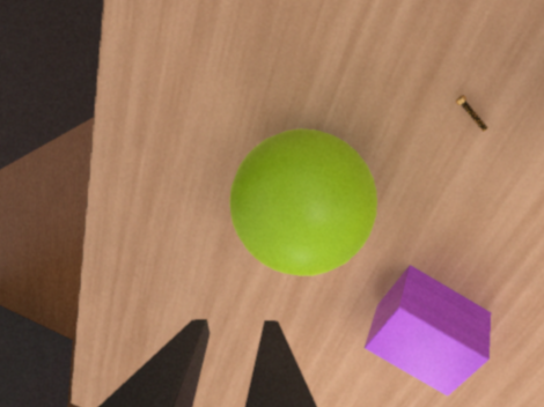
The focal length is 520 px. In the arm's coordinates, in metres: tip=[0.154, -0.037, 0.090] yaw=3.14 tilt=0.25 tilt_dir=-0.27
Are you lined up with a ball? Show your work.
Ball: at (303, 202)
Going straight down, the gripper lands at: (378, 96)
Offset right in the image ≈ -0.017 m
Offset up in the image ≈ -0.024 m
Image right, in the arm's axes = (cos(yaw), sin(yaw)) = (cos(3.14), sin(3.14)) = (-1.000, 0.002)
Image up, in the arm's axes = (-sin(yaw), cos(yaw)) = (-0.002, -1.000)
Move = offset right * image right + offset up * image up = -0.017 * (-1.000, 0.002) + (-0.024) * (-0.002, -1.000) = (0.017, 0.024) m
New position = tip + move = (0.154, -0.037) + (0.017, 0.024) = (0.171, -0.013) m
Length of the move = sqrt(0.017^2 + 0.024^2) = 0.029 m
Lined up (within 0.02 m)? 0.029 >= 0.02, so no
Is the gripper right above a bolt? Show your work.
Bolt: at (471, 112)
Going straight down, the gripper lands at: (378, 96)
Offset right in the image ≈ 0.042 m
Offset up in the image ≈ -0.002 m
Image right, in the arm's axes = (cos(yaw), sin(yaw)) = (cos(3.14), sin(3.14)) = (-1.000, 0.002)
Image up, in the arm's axes = (-sin(yaw), cos(yaw)) = (-0.002, -1.000)
Move = offset right * image right + offset up * image up = 0.042 * (-1.000, 0.002) + (-0.002) * (-0.002, -1.000) = (-0.042, 0.002) m
New position = tip + move = (0.154, -0.037) + (-0.042, 0.002) = (0.112, -0.035) m
Length of the move = sqrt((-0.042)^2 + 0.002^2) = 0.042 m
Lined up (within 0.02 m)? 0.042 >= 0.02, so no
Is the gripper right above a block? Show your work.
Block: at (429, 331)
Going straight down, the gripper lands at: (378, 96)
Offset right in the image ≈ 0.037 m
Offset up in the image ≈ -0.105 m
Image right, in the arm's axes = (cos(yaw), sin(yaw)) = (cos(3.14), sin(3.14)) = (-1.000, 0.002)
Image up, in the arm's axes = (-sin(yaw), cos(yaw)) = (-0.002, -1.000)
Move = offset right * image right + offset up * image up = 0.037 * (-1.000, 0.002) + (-0.105) * (-0.002, -1.000) = (-0.037, 0.105) m
New position = tip + move = (0.154, -0.037) + (-0.037, 0.105) = (0.117, 0.068) m
Length of the move = sqrt((-0.037)^2 + 0.105^2) = 0.111 m
Lined up (within 0.02 m)? 0.111 >= 0.02, so no
